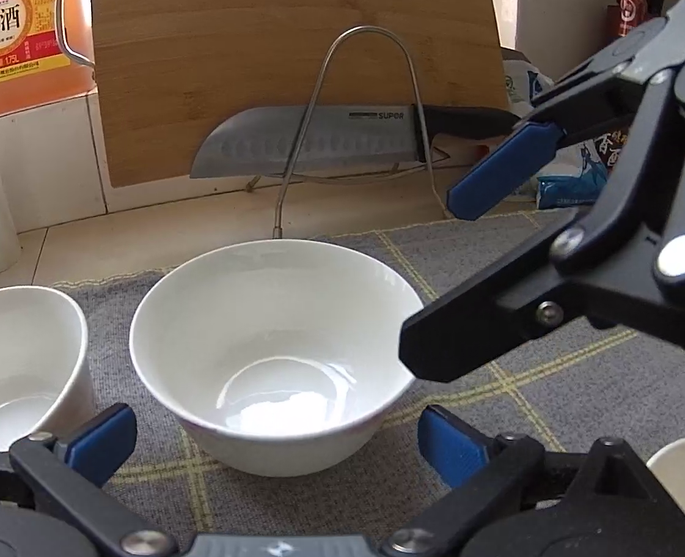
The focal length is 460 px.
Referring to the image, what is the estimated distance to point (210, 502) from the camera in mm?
154

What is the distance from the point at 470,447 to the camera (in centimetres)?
10.8

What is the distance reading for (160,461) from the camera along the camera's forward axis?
16.6 cm

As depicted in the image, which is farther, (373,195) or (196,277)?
(373,195)

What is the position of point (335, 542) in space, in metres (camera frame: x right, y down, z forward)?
(0.000, 0.038, 0.058)

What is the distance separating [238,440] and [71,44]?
0.337 metres

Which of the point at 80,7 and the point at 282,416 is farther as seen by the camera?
the point at 80,7

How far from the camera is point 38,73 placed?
0.277m

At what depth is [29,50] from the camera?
264 mm

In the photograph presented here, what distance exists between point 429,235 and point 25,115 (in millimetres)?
336

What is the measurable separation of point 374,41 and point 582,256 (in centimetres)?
31.2

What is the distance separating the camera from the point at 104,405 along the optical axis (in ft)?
0.592

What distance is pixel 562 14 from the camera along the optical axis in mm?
442

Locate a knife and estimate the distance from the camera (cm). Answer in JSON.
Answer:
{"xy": [316, 147], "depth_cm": 32.0}

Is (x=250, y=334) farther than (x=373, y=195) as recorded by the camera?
No

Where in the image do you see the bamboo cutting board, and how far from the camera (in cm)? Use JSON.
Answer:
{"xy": [285, 31], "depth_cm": 29.3}

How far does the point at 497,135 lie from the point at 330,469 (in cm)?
32.4

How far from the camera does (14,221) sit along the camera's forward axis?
31.9 cm

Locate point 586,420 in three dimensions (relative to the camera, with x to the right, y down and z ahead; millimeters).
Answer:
(125, 68, 199)
